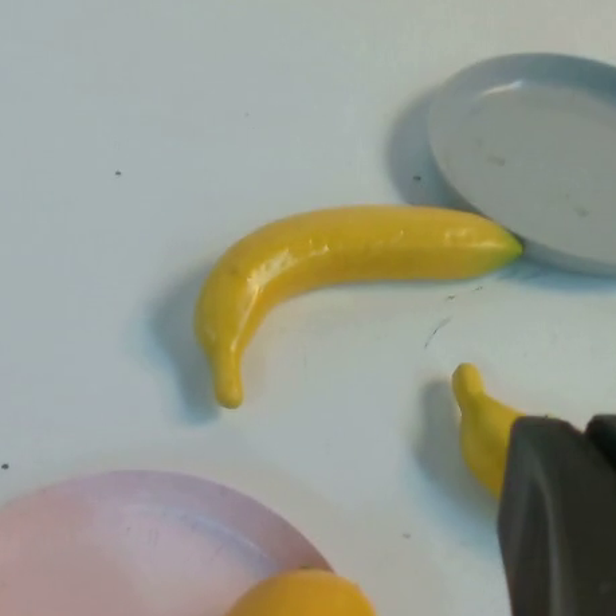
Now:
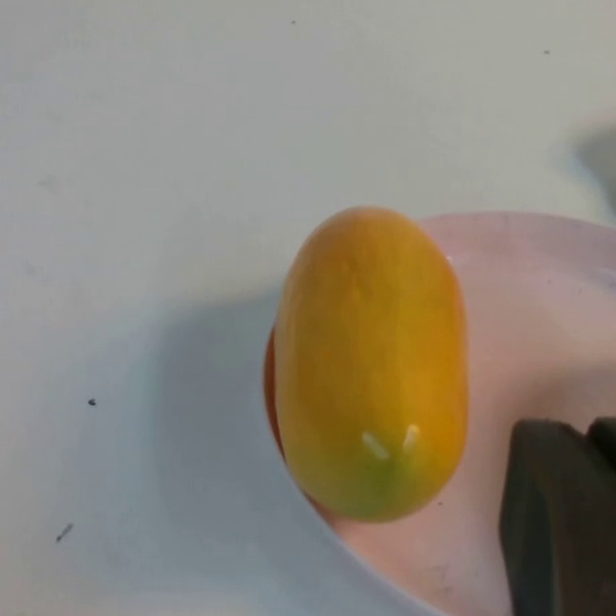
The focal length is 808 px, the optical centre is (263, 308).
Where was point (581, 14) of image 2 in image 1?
[150, 103]
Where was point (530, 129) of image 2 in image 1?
[105, 297]
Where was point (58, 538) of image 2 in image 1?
out of view
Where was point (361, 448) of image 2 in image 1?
out of view
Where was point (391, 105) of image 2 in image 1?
out of view
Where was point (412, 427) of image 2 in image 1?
out of view
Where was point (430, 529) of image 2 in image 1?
out of view
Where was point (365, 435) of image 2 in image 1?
out of view
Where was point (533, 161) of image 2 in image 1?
[109, 347]
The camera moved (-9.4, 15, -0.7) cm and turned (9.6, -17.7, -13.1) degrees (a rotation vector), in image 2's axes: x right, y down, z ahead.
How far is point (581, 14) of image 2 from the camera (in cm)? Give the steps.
Match in image 1: (150, 103)
Lens distortion: small
Corrected for the turn = (150, 103) rotated by (-9.6, 17.7, 13.1) degrees = (433, 249)
Disparity in y = 249 - 14 = 235 px
Pixels from centre = 249 - 308 = -59 px
Depth = (focal length * move down - pixels from centre * move ahead) / disparity = (808 * 15 - (-59) * (-0.7)) / 235 = (12120 - 41.3) / 235 = 12078.7 / 235 = 51.4 cm
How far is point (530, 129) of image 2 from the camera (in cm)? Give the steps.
Match in image 1: (105, 297)
Lens distortion: small
Corrected for the turn = (105, 297) rotated by (-9.6, 17.7, 13.1) degrees = (346, 426)
Disparity in y = 426 - 129 = 297 px
Pixels from centre = 426 - 308 = 118 px
Depth = (focal length * move down - pixels from centre * move ahead) / disparity = (808 * 15 - 118 * (-0.7)) / 297 = (12120 - (-82.6)) / 297 = 12202.6 / 297 = 41.1 cm
